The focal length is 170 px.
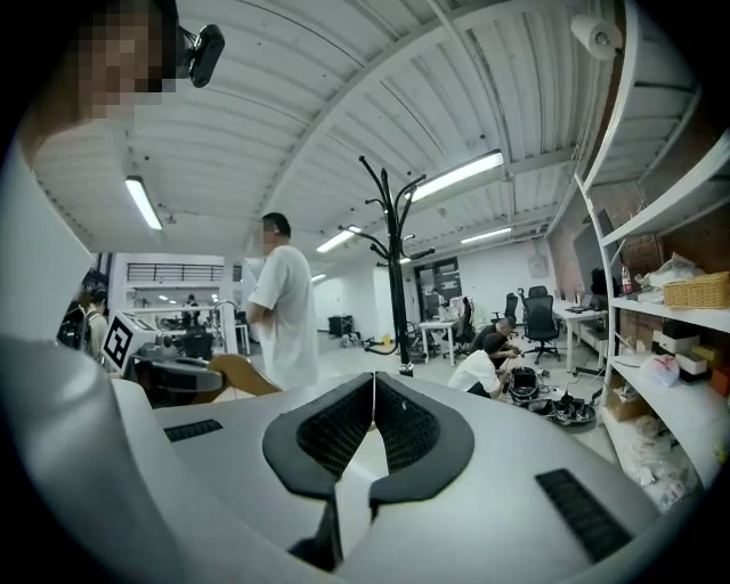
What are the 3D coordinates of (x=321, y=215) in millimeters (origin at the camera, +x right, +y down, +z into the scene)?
(-875, -1340, 2868)

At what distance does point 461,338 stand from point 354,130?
337.9 cm

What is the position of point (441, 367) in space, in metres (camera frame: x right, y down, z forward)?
(1.266, 1.376, 2.748)

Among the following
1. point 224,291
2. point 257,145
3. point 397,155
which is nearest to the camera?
point 257,145

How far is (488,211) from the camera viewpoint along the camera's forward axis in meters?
3.062

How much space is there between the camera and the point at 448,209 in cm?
301.6

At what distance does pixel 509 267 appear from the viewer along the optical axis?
4.020 m

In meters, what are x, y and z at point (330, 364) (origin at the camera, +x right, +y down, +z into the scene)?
(-0.883, 1.656, 3.583)

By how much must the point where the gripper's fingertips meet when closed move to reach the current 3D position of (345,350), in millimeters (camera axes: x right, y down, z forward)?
(-698, 1668, 4558)

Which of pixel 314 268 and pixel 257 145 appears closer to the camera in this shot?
pixel 257 145

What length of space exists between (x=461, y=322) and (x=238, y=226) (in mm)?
4534

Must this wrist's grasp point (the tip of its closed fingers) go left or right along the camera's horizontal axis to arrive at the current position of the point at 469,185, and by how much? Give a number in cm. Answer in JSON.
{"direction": "right", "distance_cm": 144.7}

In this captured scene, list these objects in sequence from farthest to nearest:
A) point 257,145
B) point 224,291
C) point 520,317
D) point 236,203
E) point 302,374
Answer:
point 520,317
point 224,291
point 236,203
point 257,145
point 302,374

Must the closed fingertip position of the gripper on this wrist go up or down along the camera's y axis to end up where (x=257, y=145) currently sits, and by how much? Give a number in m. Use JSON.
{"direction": "up", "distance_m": 1.550}

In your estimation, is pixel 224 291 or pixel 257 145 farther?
pixel 224 291

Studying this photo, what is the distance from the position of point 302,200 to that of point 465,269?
4745 millimetres

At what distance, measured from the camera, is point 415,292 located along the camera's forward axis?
503.8cm

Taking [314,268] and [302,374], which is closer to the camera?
[302,374]

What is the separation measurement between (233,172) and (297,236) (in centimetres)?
204.5

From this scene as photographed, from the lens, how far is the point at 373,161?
179.1 centimetres

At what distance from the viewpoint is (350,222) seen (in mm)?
3316

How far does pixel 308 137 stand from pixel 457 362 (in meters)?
3.829

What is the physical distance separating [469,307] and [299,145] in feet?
11.004

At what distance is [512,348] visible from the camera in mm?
1706

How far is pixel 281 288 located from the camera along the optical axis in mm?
730

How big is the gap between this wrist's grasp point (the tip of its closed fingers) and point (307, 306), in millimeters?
833

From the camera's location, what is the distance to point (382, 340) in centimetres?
471.8
